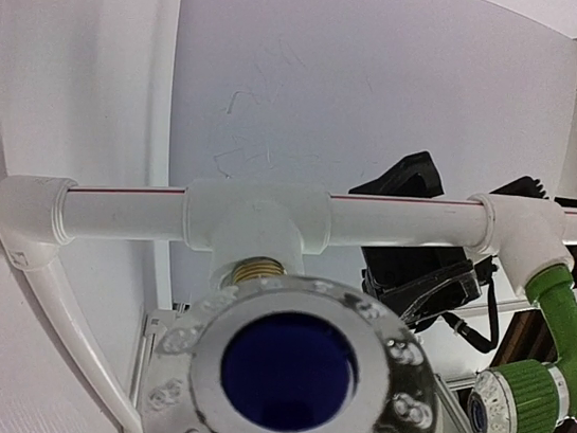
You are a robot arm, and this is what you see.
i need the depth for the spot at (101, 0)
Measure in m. Roughly 0.240 metres.
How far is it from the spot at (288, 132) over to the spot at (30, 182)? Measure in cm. They're about 56.1 centimetres apart.
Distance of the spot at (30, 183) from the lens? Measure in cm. 14.1 centimetres from the camera.
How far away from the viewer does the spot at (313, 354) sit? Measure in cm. 7.8 centimetres.
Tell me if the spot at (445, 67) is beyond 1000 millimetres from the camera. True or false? False.
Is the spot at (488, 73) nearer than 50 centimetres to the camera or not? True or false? False.
